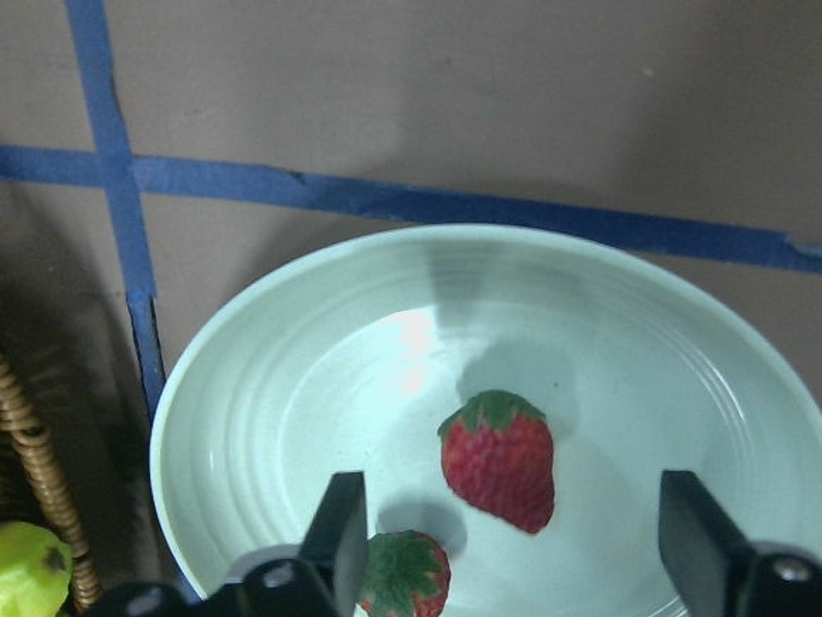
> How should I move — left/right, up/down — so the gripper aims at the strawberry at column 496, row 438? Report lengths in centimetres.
Left: 0.3 centimeters and up: 0.8 centimeters
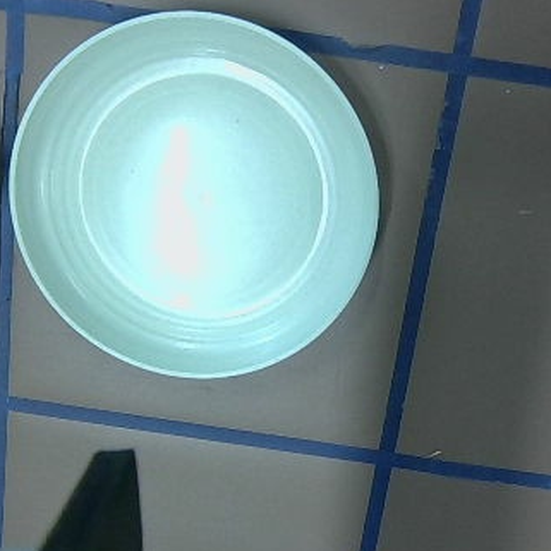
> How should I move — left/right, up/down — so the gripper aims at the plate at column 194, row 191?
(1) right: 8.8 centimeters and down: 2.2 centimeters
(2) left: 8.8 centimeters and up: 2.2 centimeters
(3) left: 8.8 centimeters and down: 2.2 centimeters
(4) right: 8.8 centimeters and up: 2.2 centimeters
2
